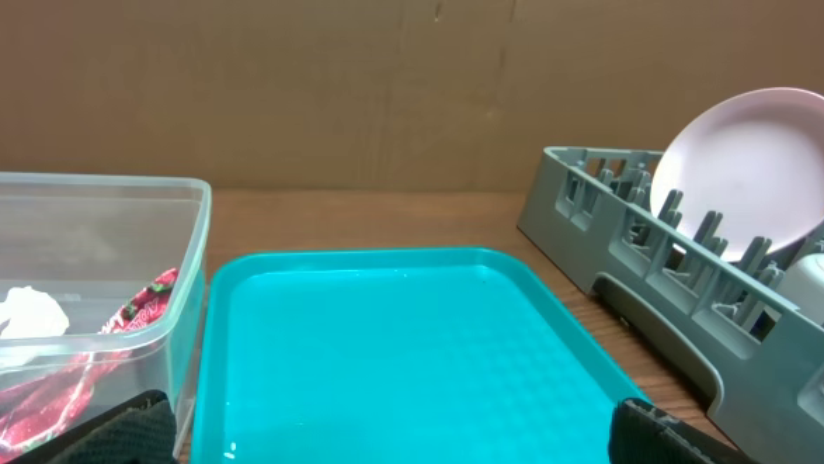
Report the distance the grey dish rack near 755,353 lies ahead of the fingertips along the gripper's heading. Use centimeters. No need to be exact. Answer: 17
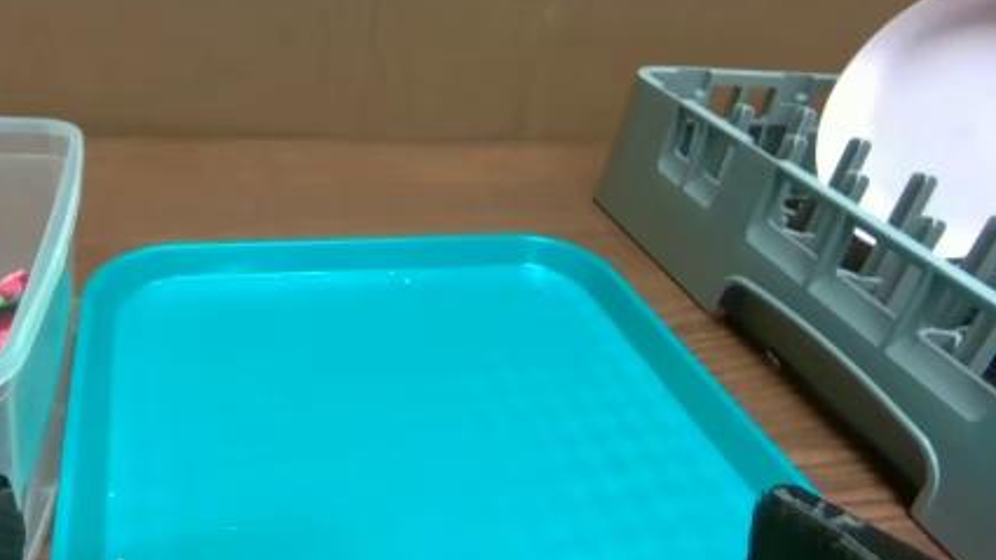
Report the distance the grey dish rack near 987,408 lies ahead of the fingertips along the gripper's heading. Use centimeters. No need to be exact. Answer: 18
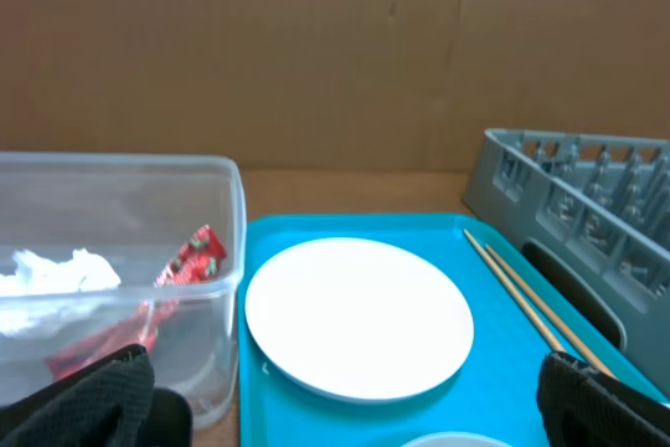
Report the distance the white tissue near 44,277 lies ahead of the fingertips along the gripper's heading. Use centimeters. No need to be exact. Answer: 17
